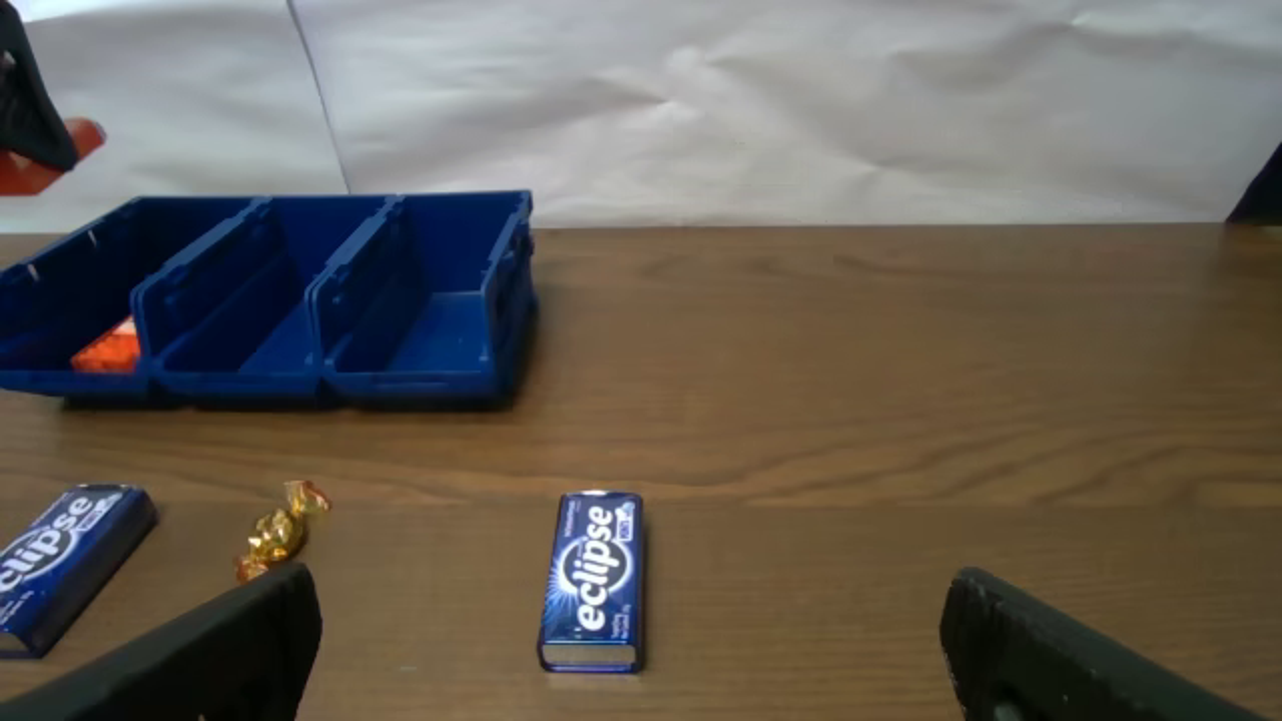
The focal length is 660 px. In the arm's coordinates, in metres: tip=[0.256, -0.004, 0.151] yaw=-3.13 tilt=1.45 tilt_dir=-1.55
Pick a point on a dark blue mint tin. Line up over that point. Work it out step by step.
Dark blue mint tin: at (589, 631)
Going straight down, the gripper lands: below the picture
Error right in the picture ≈ -0.024 m
Error up in the picture ≈ 0.081 m
Picture right, in the arm's axes = (cos(yaw), sin(yaw)) = (cos(-3.13), sin(-3.13)) = (-1.000, -0.012)
Picture up, in the arm's axes = (-sin(yaw), cos(yaw)) = (0.012, -1.000)
Move = error right × picture right + error up × picture up = -0.024 × (-1.000, -0.012) + 0.081 × (0.012, -1.000) = (0.025, -0.081) m
New position = tip + move = (0.256, -0.004) + (0.025, -0.081) = (0.281, -0.085) m
Distance to move = √(0.025² + (-0.081)²) = 0.085 m
Lined up already (within 0.02 m)? 0.085 ≥ 0.02, so no
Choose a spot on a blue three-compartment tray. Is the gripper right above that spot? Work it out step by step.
Blue three-compartment tray: at (349, 299)
Going straight down, the gripper lands: below the picture
Error right in the picture ≈ -0.180 m
Error up in the picture ≈ 0.272 m
Picture right, in the arm's axes = (cos(yaw), sin(yaw)) = (cos(-3.13), sin(-3.13)) = (-1.000, -0.012)
Picture up, in the arm's axes = (-sin(yaw), cos(yaw)) = (0.012, -1.000)
Move = error right × picture right + error up × picture up = -0.180 × (-1.000, -0.012) + 0.272 × (0.012, -1.000) = (0.183, -0.270) m
New position = tip + move = (0.256, -0.004) + (0.183, -0.270) = (0.439, -0.274) m
Distance to move = √(0.183² + (-0.270)²) = 0.326 m
Lined up (within 0.02 m)? 0.326 ≥ 0.02, so no
